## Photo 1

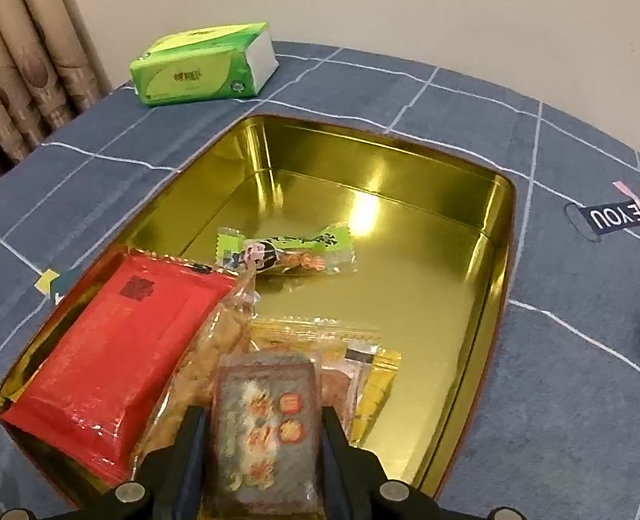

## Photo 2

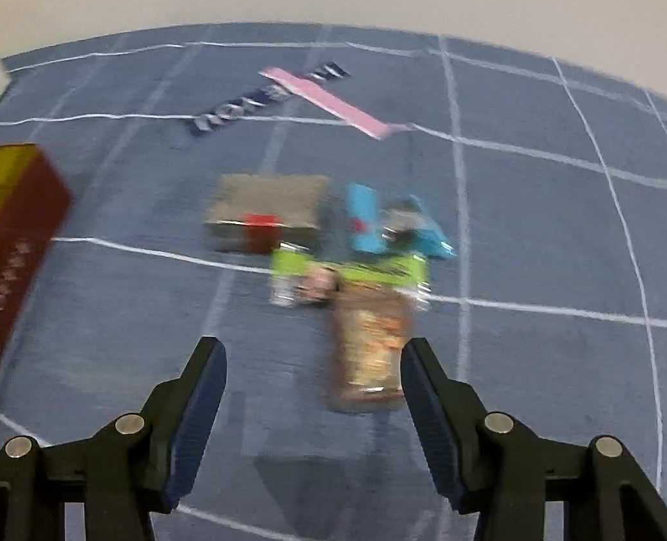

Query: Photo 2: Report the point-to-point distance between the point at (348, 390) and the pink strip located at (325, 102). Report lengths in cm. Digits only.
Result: 21.9
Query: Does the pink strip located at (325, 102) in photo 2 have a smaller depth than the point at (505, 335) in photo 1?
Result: no
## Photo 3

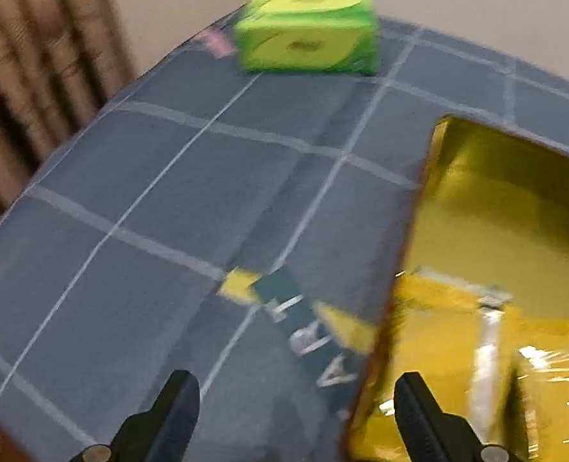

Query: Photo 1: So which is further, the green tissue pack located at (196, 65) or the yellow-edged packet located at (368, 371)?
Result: green tissue pack
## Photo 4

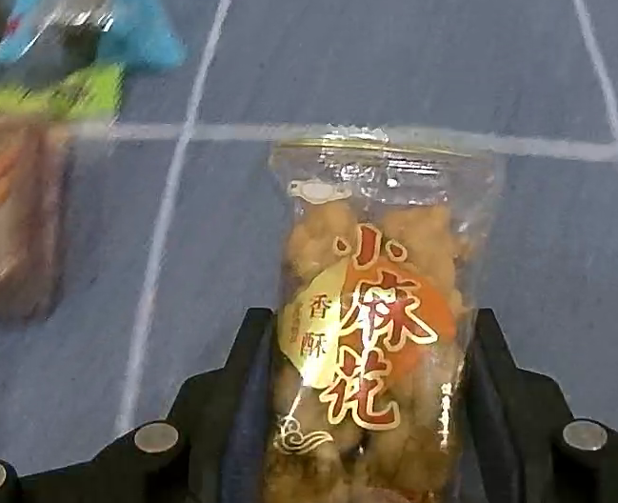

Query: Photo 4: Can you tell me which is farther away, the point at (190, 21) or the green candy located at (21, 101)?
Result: point at (190, 21)
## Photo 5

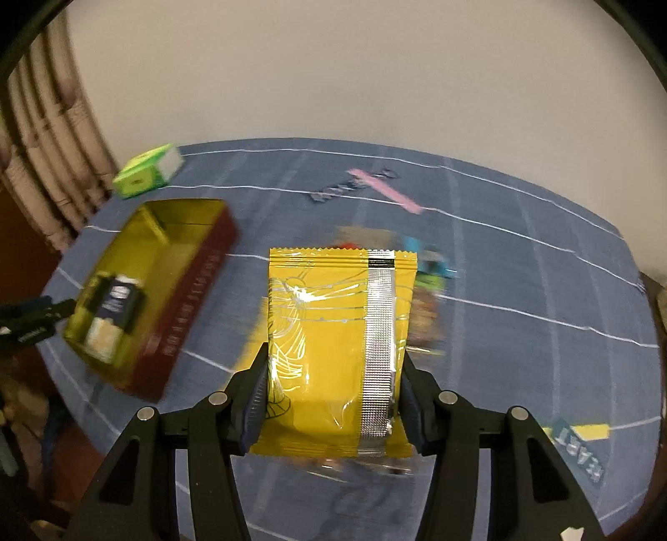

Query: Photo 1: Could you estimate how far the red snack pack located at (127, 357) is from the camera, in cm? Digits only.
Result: 13.6
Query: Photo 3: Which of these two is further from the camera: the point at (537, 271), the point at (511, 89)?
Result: point at (511, 89)
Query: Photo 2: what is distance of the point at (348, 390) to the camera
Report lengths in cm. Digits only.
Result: 15.5
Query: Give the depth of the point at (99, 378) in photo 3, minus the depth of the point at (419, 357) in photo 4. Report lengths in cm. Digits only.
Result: 9.6
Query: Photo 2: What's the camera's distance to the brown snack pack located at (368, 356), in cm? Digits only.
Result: 16.2
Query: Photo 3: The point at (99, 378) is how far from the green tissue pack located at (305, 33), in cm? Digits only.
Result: 33.2
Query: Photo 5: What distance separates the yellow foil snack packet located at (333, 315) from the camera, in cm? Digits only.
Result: 10.8
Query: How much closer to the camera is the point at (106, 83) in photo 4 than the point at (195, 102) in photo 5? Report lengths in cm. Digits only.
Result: 25.6
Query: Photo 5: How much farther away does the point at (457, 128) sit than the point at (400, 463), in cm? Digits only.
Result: 18.9
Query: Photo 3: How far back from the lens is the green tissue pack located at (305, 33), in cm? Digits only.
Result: 34.1
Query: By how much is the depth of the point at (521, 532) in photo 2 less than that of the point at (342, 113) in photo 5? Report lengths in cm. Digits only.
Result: 34.2
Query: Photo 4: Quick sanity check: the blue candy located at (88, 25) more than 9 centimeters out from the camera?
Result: yes
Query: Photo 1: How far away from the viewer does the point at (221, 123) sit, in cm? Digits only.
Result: 33.8
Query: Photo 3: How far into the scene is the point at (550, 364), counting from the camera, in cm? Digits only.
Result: 16.6
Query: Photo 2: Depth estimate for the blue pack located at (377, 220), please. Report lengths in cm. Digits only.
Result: 19.5
